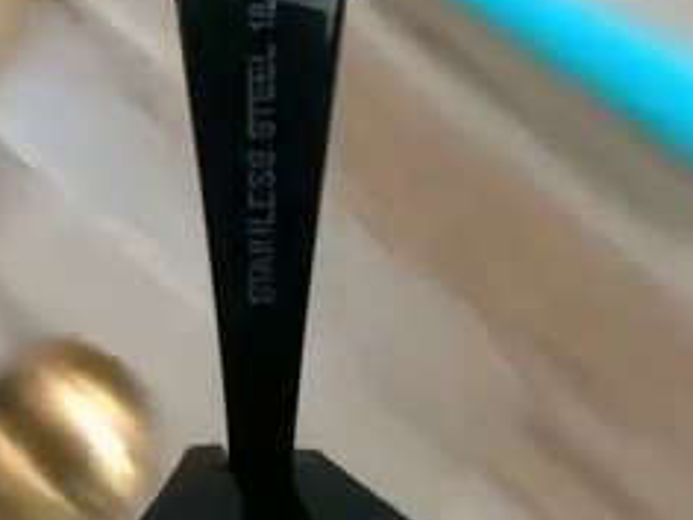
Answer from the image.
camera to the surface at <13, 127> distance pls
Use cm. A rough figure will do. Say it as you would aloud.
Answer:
twenty-six centimetres
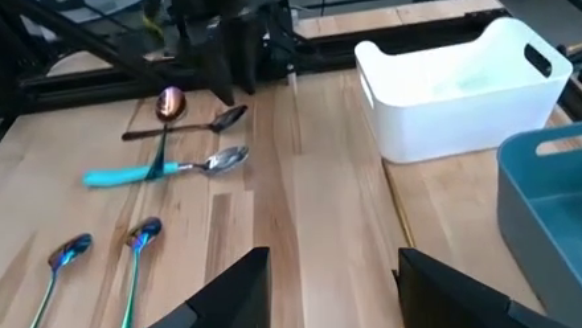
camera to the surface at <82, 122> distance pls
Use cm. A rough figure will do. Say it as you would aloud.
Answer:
sixty-one centimetres
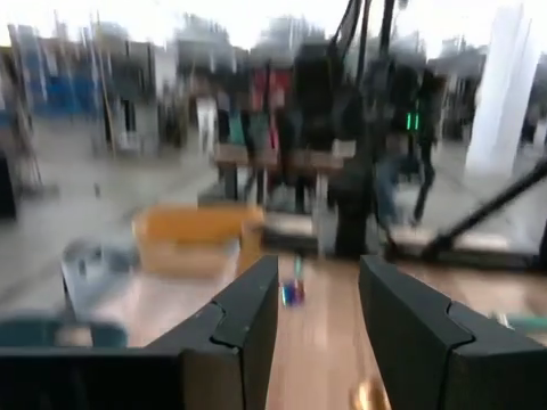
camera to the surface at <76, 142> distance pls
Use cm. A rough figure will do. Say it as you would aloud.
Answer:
four hundred eighty-five centimetres
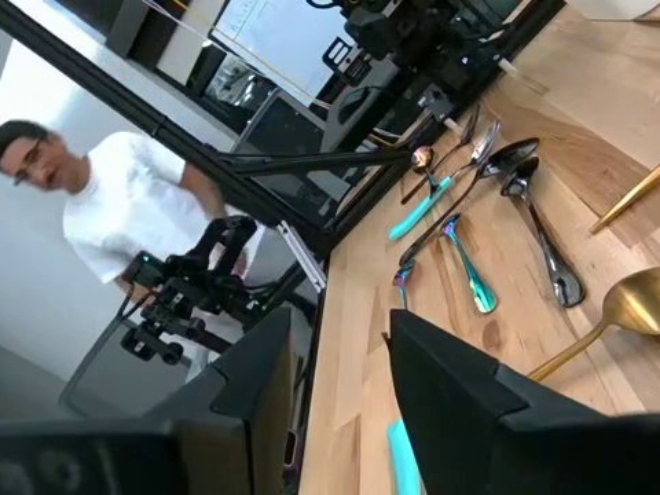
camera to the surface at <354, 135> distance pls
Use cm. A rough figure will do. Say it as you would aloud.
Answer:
one hundred fifteen centimetres
